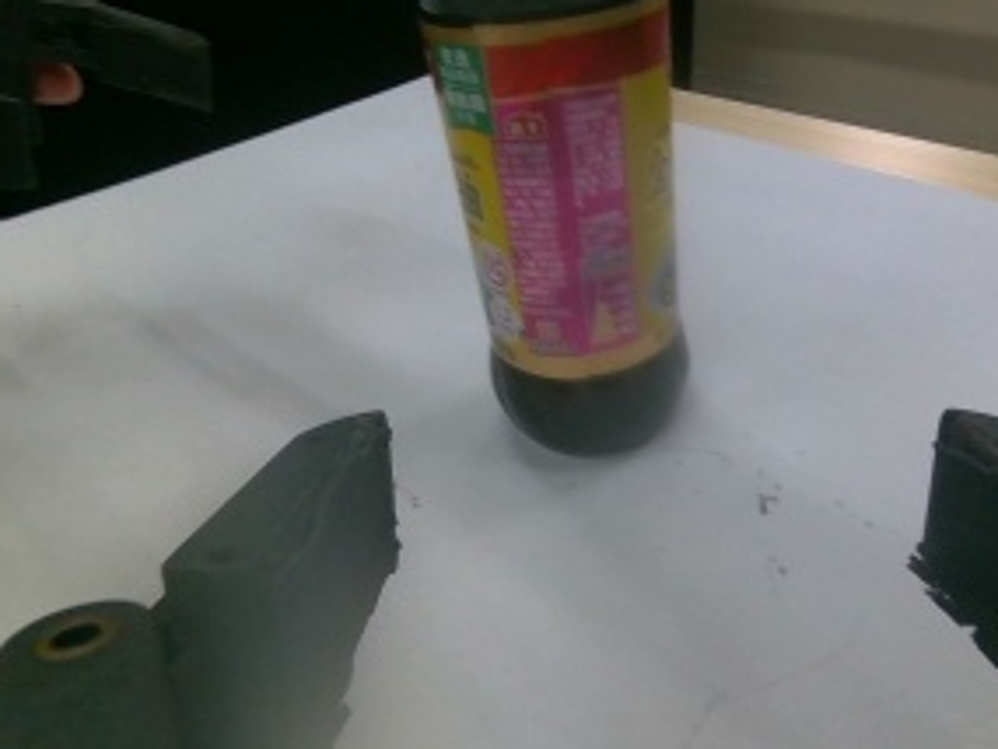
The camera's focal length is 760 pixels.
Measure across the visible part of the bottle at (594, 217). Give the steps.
True size ~ 5.4 cm
Edges: (468, 224), (671, 213)
Apparent size = sqrt((671 - 468)**2 + (224 - 213)**2) = 203 px
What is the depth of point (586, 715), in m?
0.179
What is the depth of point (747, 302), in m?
0.309
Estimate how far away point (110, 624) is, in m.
0.062
